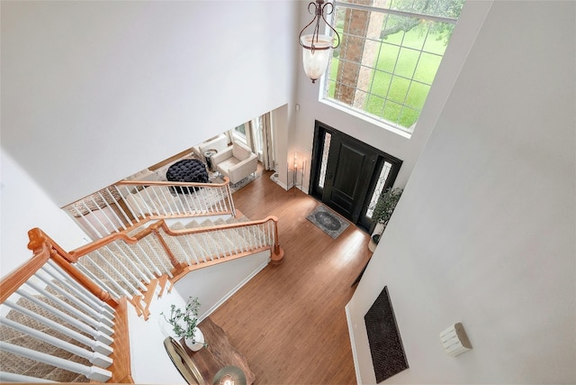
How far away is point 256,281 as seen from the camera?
4.32m

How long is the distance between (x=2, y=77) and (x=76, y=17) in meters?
0.78

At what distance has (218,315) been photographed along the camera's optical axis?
12.8ft

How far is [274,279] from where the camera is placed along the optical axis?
4367mm

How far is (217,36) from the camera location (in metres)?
3.13

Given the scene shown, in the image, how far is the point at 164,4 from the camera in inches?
102

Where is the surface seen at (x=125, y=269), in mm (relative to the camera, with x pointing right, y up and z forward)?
(-1384, -652, 2148)

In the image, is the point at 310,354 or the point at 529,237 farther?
the point at 310,354

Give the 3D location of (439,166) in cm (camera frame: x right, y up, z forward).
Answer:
(104, 18, 172)

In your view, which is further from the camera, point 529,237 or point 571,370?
point 529,237

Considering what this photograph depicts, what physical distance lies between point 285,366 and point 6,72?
4.28 m

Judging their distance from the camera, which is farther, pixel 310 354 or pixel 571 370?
pixel 310 354

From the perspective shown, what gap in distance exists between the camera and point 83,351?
1316 millimetres

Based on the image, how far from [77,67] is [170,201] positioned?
3054 millimetres

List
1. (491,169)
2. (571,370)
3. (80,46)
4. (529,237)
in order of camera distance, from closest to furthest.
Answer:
(571,370) → (529,237) → (491,169) → (80,46)

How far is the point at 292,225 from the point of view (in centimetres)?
530

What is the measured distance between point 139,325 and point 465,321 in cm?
235

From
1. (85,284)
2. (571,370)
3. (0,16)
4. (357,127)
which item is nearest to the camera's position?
(571,370)

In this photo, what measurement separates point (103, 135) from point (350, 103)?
3.46 m

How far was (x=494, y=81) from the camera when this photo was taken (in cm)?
129

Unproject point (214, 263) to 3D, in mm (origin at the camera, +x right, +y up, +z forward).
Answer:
(-975, -945, 3352)

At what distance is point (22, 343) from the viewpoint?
1438 mm

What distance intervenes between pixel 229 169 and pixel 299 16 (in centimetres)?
329
